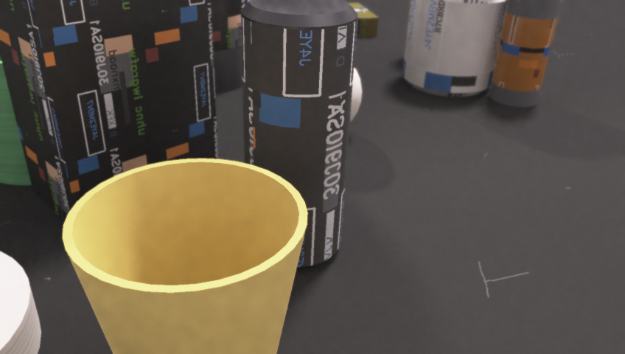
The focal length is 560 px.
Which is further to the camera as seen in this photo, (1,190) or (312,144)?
(1,190)

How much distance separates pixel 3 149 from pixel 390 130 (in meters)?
0.281

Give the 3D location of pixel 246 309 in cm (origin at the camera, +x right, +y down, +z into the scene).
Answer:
(-2.1, 4.2, 17.9)

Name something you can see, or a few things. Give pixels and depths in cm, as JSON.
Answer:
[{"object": "cup", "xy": [189, 246], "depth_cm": 24.5}]

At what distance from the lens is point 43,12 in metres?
0.258

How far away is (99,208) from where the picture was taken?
21.1cm

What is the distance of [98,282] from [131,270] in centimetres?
6.3

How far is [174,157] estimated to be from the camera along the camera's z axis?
1.127 feet

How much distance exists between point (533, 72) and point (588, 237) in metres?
0.213

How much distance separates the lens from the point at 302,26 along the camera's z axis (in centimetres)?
23.2

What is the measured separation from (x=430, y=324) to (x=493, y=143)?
0.221 m

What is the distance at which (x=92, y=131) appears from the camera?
11.73 inches

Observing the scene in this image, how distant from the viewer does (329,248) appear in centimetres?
29.8

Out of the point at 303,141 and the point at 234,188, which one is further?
the point at 303,141

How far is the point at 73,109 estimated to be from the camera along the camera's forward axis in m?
0.286

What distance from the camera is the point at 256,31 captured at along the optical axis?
23.9 centimetres

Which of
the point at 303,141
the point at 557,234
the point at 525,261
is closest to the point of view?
the point at 303,141

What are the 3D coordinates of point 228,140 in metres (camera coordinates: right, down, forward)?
(-0.065, -0.028, 0.432)
